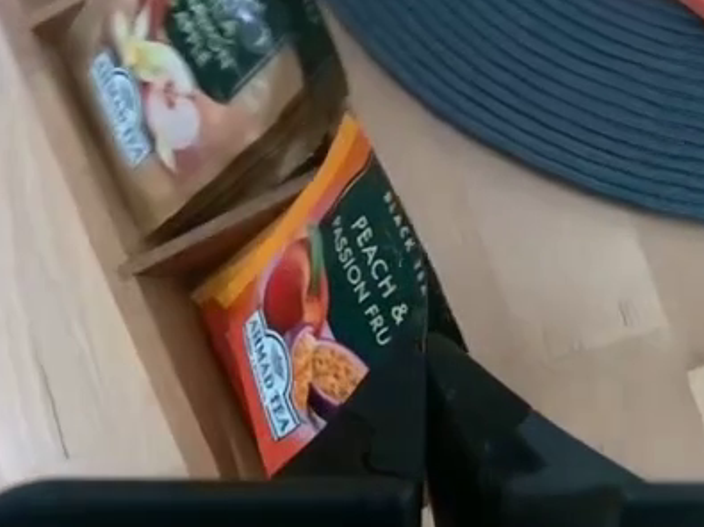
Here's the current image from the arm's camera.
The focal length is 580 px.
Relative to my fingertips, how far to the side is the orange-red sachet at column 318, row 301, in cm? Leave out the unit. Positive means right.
-2

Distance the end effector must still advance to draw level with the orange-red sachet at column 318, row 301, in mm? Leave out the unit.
27

